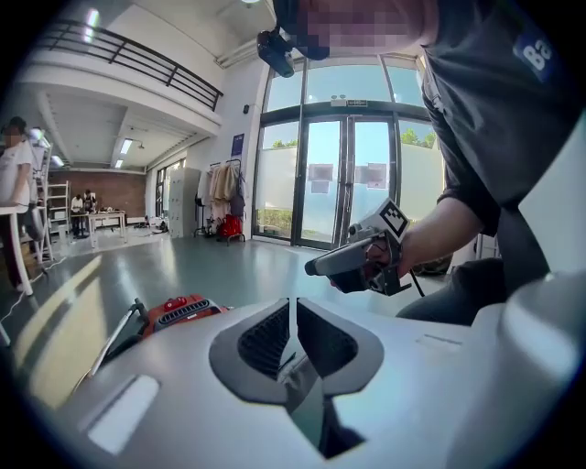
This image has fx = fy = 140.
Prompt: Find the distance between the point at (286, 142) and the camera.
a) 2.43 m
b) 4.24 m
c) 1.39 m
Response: a) 2.43 m

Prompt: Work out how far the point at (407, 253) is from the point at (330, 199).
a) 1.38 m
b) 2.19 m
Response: b) 2.19 m

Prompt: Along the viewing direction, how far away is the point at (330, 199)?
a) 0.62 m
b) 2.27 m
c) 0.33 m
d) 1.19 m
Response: b) 2.27 m

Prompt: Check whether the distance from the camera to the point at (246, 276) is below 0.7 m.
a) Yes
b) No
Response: b) No

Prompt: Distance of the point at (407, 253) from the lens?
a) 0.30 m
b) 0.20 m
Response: b) 0.20 m

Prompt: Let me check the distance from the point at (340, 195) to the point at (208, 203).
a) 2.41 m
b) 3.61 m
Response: a) 2.41 m

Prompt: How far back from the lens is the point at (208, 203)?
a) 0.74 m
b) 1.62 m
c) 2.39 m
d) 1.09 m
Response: c) 2.39 m

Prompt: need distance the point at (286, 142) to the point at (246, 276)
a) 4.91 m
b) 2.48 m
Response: b) 2.48 m

